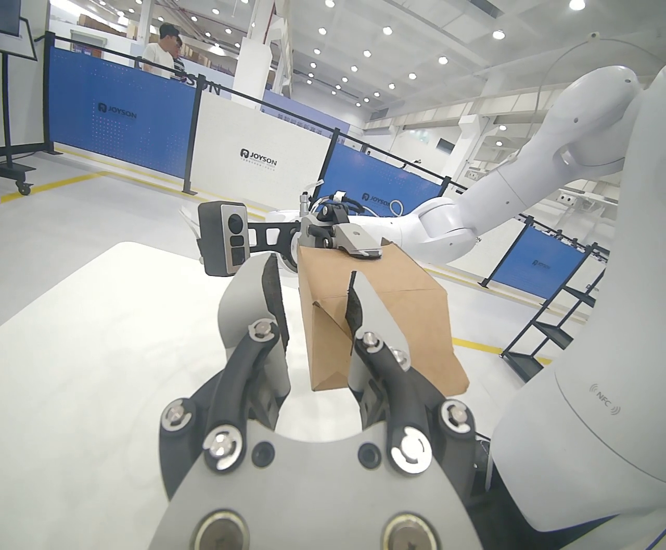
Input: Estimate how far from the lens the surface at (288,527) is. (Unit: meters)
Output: Approx. 0.045 m.
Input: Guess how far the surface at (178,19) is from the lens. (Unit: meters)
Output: Approx. 4.032 m.
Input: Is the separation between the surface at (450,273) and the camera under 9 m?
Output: Yes.
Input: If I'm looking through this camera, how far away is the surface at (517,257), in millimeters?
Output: Approx. 3566 mm.
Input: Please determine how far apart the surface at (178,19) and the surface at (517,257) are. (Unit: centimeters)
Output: Approx. 697.7 cm.
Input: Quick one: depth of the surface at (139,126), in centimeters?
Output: Approx. 245.9 cm.
